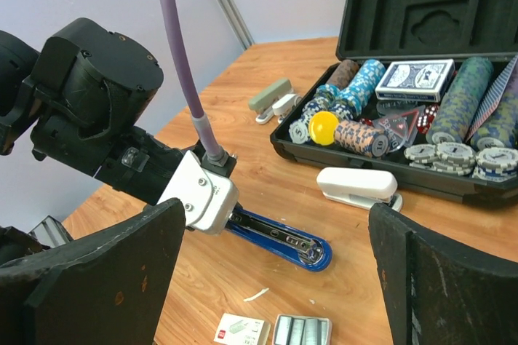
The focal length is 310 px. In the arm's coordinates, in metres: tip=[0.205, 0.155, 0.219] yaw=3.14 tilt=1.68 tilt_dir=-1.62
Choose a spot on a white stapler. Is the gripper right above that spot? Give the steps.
White stapler: at (360, 188)
Where the gripper would land: (372, 343)
Offset right in the image ≈ 0.025 m, after correcting for the viewing angle (in raw pixels, the point is left of the landing spot)
Offset up in the image ≈ 0.148 m
Image right, in the arm's axes = (cos(yaw), sin(yaw)) = (cos(3.14), sin(3.14)) = (-1.000, 0.002)
Image up, in the arm's axes = (-sin(yaw), cos(yaw)) = (-0.002, -1.000)
Move = offset right × image right + offset up × image up = 0.025 × (-1.000, 0.002) + 0.148 × (-0.002, -1.000) = (-0.025, -0.148) m
New position = tip + move = (0.205, 0.155) + (-0.025, -0.148) = (0.180, 0.007) m
Distance to move = √((-0.025)² + (-0.148)²) = 0.150 m
Lined up (within 0.02 m)? 0.150 ≥ 0.02, so no
